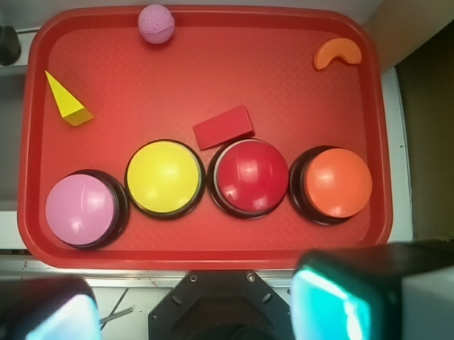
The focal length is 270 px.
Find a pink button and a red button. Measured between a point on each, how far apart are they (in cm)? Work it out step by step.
Pink button: at (81, 209), depth ≈ 25.4 cm
Red button: at (250, 176), depth ≈ 26.0 cm
Gap across the image ≈ 16.7 cm
Depth gap = 26.0 - 25.4 = 0.6 cm
Straight-line distance = √(gap across the image² + depth gap²) = √(16.7² + 0.6²) = 16.7 cm
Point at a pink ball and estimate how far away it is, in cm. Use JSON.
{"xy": [154, 22], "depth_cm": 27.4}
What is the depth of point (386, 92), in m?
0.309
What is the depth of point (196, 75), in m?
0.302
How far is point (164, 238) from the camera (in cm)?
28.7
